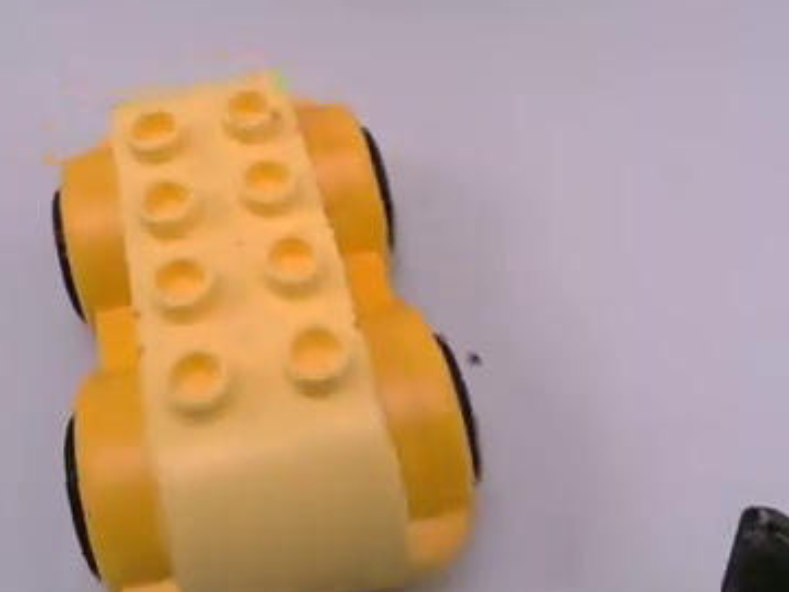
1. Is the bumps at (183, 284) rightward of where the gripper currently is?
Nope
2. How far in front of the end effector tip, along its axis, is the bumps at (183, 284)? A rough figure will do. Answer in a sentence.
Counting only the direction the gripper points, the bumps at (183, 284) are ahead of the jaw tips by 42 millimetres.
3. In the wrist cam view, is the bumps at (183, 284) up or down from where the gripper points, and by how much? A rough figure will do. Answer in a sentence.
Seen from the wrist camera, the bumps at (183, 284) sit off the gripper axis vertically, at 12 millimetres up.
